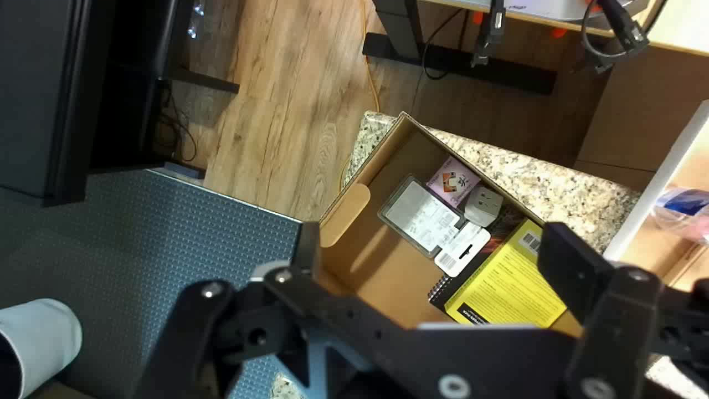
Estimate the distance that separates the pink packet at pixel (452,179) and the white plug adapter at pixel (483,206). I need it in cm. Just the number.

6.7

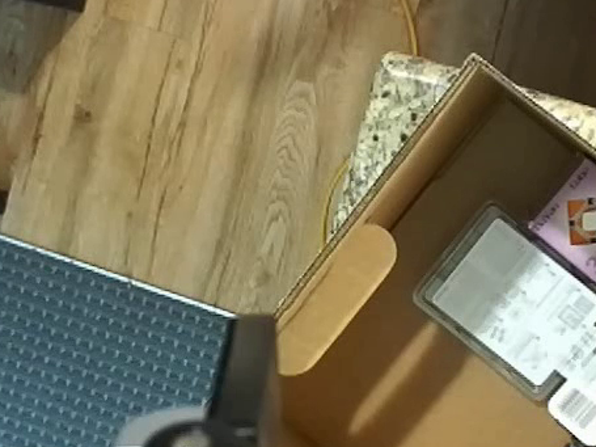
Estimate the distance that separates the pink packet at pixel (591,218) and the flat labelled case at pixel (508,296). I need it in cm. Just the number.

9.3

